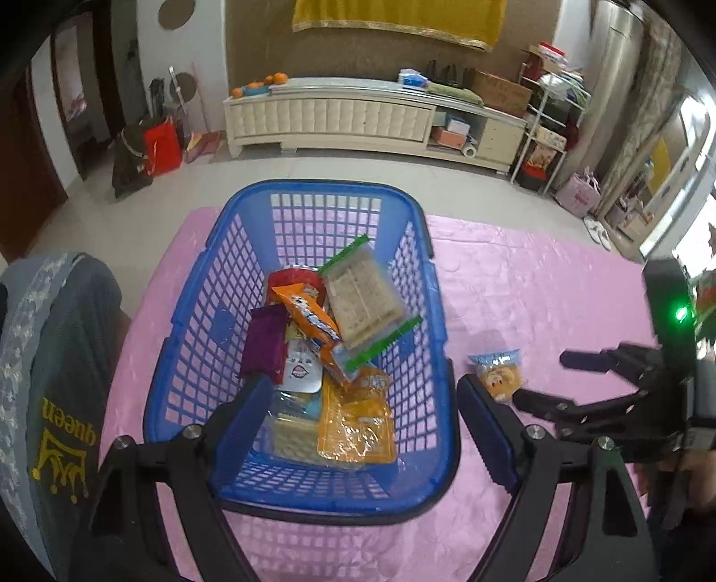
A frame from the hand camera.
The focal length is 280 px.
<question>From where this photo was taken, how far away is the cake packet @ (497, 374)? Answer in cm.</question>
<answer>About 29.2 centimeters from the camera.</answer>
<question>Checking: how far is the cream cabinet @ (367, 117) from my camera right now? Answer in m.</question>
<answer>About 1.163 meters from the camera.</answer>
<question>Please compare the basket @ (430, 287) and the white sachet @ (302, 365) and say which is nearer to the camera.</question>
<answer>The basket, by the look of it.</answer>
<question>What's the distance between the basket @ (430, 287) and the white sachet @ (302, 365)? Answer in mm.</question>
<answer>Looks like 123 millimeters.</answer>
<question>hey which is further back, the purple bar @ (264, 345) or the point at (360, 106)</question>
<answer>That would be the point at (360, 106).</answer>
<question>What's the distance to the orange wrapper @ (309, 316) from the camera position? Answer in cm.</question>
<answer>Roughly 22.1 centimeters.</answer>
